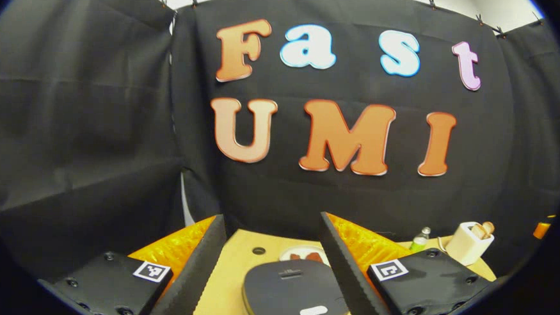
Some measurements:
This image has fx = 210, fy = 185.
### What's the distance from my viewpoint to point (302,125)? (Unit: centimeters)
around 83.2 cm

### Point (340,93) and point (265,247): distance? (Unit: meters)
around 0.807 m

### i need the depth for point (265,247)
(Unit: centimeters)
around 82.9 cm

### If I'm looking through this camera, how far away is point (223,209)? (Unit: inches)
around 45.6 in

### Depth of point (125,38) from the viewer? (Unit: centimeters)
around 53.6 cm

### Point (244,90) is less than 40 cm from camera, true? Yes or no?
no

